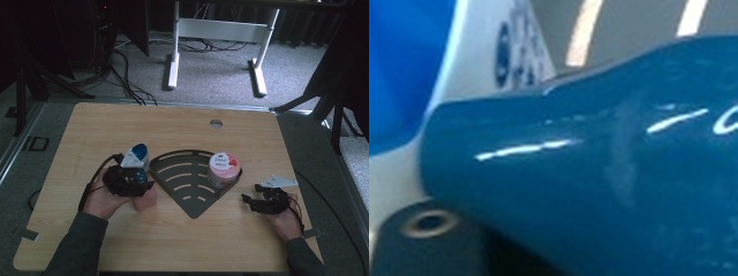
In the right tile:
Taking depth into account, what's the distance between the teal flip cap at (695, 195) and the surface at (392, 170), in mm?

38

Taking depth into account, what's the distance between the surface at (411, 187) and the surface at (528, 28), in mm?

44

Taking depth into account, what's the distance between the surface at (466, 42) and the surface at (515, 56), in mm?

20

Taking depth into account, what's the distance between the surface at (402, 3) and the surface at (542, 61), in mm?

55

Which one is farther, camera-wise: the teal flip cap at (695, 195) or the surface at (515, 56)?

surface at (515, 56)

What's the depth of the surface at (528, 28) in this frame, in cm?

11.1

